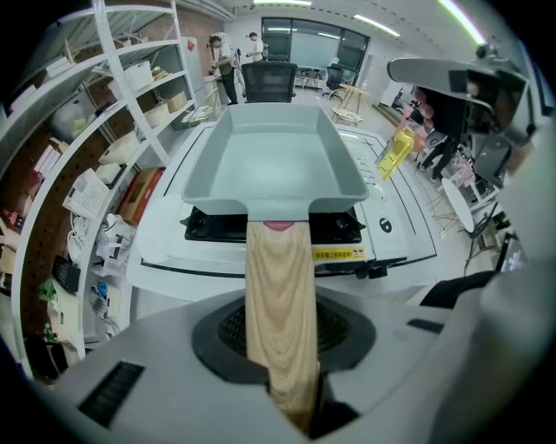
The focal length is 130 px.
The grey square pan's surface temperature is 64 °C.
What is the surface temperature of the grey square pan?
The pan's surface temperature is 64 °C.
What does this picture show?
A wide-angle view from a robot's gripper shows a grey square pan with a wood-look handle above a white table in a cluttered workshop or office.
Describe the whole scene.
A robot's gripper is at a light grey square pan with a wood-grain handle, over a black appliance on a white table. Cluttered white shelves stand on the left, and people and office chairs can be seen in the room beyond. Bright strip lights run across the ceiling.
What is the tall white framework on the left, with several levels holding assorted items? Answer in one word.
Shelves
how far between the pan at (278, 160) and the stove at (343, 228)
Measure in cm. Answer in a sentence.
The Euclidean distance from the pan at (278, 160) to the stove at (343, 228) measures 11.0 cm.
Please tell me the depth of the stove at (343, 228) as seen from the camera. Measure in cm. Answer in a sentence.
From the look of it, the stove at (343, 228) is 14.9 cm from the camera.
